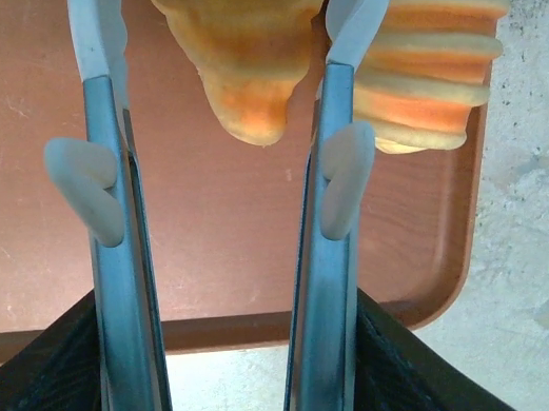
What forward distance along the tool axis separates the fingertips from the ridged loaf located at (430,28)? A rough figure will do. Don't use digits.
eight centimetres
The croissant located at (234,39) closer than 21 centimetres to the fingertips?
yes
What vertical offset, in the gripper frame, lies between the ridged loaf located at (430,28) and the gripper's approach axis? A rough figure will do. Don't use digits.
five centimetres up
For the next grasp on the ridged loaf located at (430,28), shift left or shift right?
right
